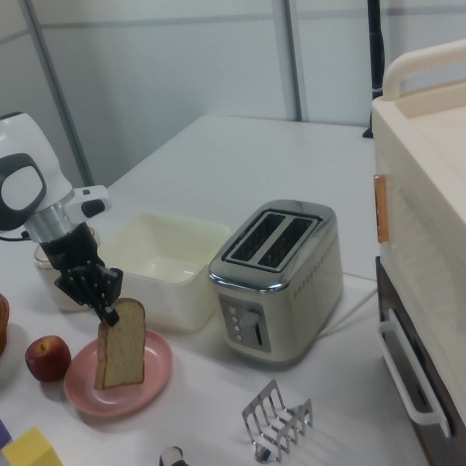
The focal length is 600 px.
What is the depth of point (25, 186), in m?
0.77
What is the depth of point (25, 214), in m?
0.77
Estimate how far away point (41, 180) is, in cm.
79.3
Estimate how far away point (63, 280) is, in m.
0.95
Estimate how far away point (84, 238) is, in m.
0.88
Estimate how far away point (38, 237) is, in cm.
85.5
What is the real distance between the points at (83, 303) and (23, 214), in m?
0.23
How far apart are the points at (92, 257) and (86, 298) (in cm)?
8.5
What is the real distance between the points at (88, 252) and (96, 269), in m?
0.03
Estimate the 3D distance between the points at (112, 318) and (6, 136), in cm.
33.0
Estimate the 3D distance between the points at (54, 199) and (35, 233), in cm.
5.9
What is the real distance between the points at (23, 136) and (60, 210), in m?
0.11
